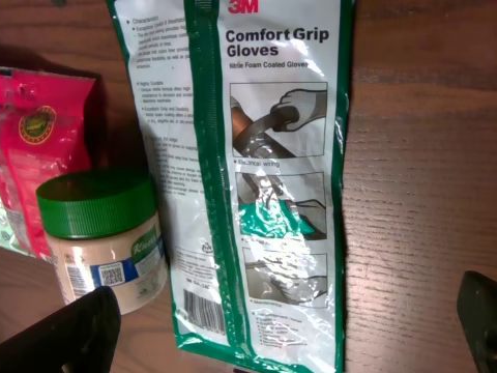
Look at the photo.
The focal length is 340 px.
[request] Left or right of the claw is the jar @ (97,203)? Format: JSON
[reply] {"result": "left"}
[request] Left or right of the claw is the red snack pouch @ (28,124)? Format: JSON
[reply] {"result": "left"}
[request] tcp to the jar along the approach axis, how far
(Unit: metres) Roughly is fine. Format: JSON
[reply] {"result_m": 0.09}
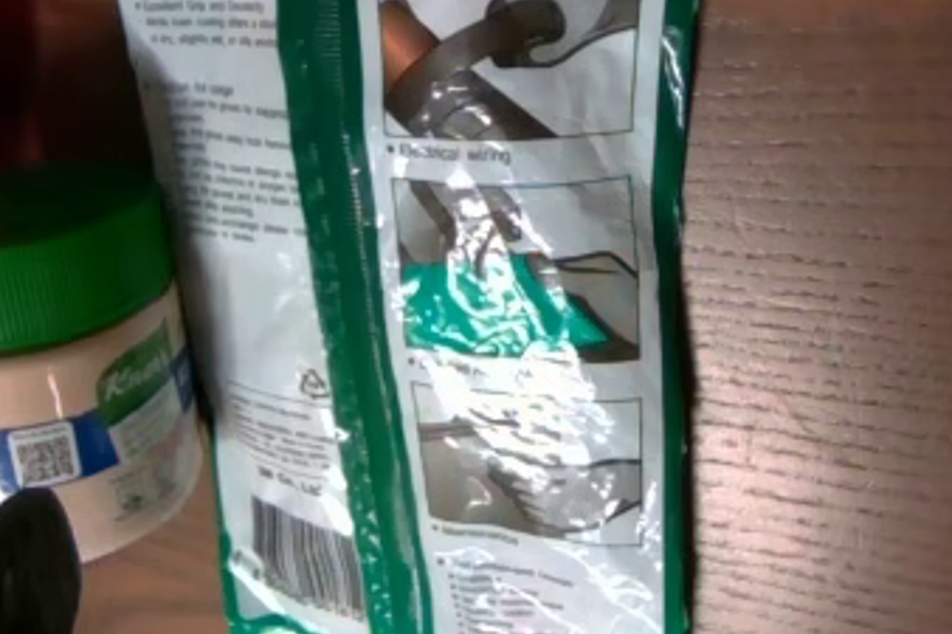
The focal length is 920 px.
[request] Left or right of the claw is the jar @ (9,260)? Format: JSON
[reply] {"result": "left"}
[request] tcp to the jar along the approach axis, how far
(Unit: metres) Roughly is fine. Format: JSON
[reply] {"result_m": 0.09}
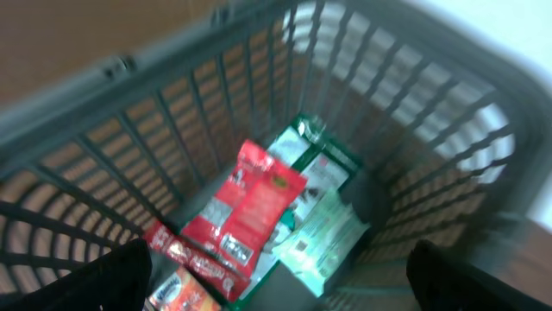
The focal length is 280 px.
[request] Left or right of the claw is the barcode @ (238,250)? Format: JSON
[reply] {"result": "left"}
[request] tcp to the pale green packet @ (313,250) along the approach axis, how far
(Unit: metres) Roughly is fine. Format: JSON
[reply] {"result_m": 0.21}
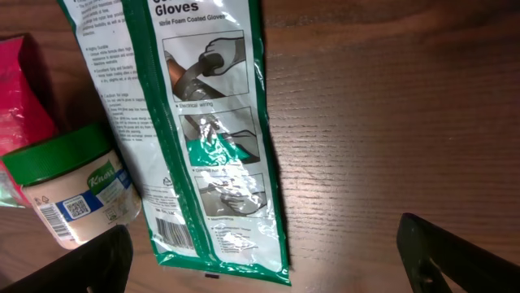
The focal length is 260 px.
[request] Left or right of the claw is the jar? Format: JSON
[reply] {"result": "left"}
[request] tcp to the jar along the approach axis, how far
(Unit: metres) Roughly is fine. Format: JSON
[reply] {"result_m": 0.09}
